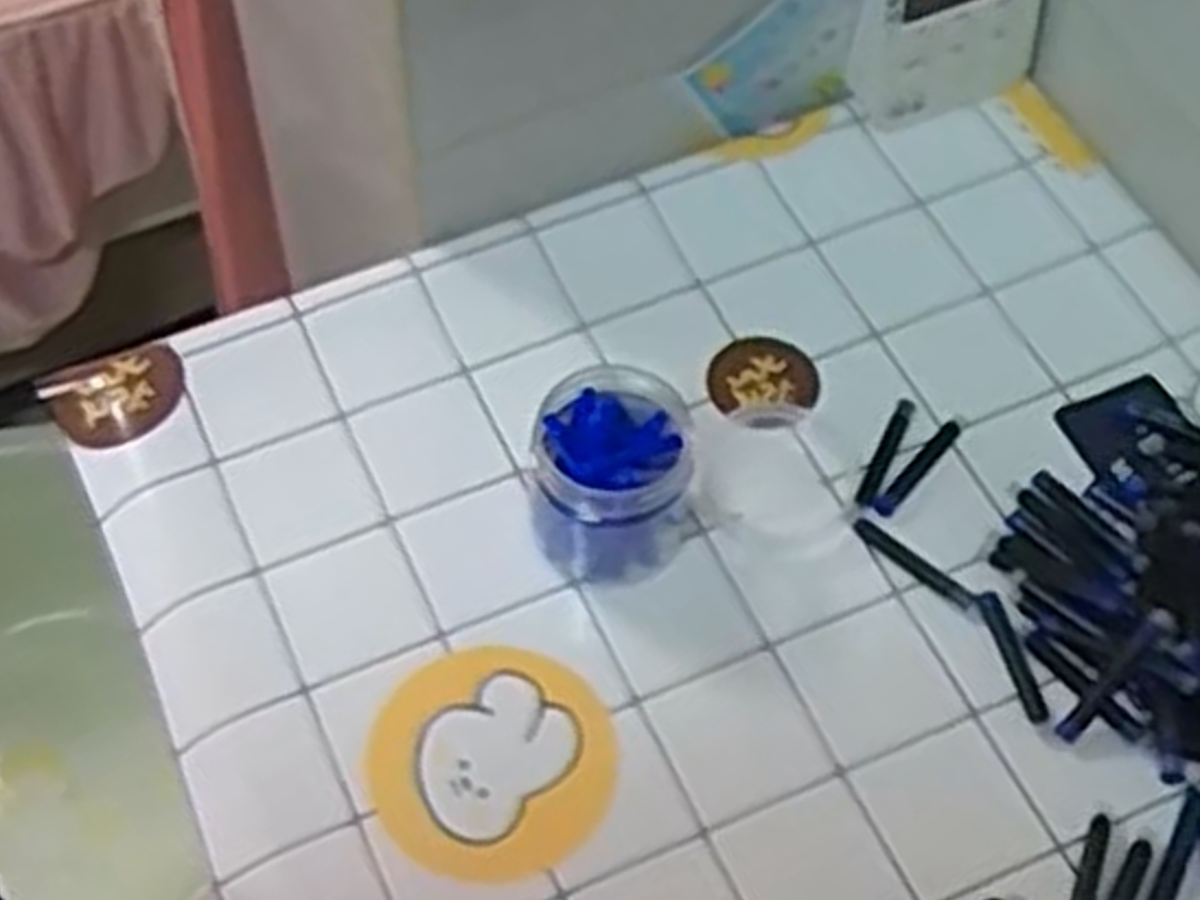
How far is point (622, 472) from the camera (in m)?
0.492
